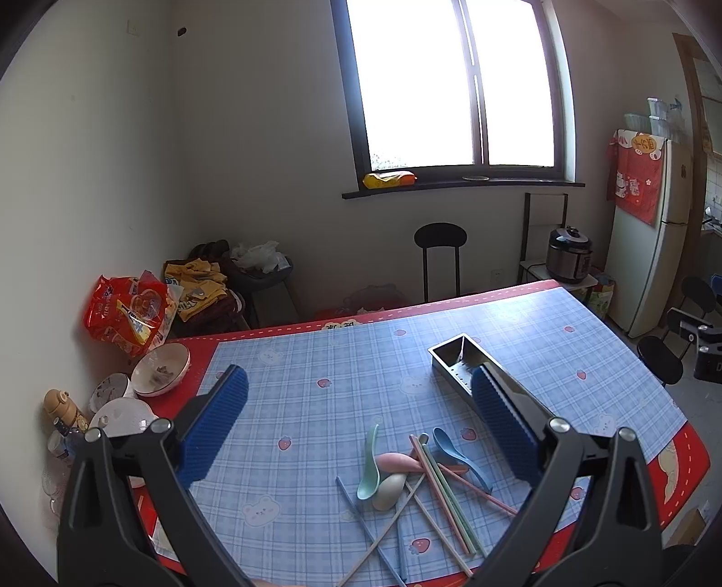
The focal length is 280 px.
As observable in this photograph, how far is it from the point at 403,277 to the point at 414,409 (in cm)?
109.3

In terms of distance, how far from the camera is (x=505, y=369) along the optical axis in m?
0.521

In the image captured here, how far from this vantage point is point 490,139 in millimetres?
1341

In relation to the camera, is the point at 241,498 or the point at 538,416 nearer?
the point at 538,416

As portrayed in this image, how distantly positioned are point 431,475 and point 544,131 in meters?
1.981

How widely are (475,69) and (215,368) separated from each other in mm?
1823

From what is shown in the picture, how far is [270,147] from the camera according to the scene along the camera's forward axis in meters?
1.146

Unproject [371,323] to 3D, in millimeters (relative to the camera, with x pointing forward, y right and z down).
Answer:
(734, 29, 80)

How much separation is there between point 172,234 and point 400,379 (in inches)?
43.74

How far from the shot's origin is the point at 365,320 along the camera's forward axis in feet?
2.464

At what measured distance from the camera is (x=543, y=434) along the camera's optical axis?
61mm

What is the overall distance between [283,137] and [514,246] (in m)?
1.430

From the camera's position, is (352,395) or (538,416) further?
(352,395)

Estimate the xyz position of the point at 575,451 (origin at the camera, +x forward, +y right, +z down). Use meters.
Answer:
(0.050, 0.059, 0.043)

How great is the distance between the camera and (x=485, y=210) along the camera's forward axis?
4.593ft

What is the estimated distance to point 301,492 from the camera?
35.9 cm

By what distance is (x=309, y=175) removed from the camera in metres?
1.235

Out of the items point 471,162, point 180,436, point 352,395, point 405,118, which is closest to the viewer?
point 180,436

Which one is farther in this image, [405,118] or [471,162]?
[471,162]

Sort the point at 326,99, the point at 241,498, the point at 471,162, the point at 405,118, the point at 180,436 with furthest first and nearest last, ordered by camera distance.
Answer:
the point at 471,162 → the point at 405,118 → the point at 326,99 → the point at 241,498 → the point at 180,436

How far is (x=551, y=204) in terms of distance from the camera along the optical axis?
1.406m

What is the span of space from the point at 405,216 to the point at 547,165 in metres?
1.142

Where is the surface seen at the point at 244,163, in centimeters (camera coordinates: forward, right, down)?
(116.0, -56.2, -62.6)
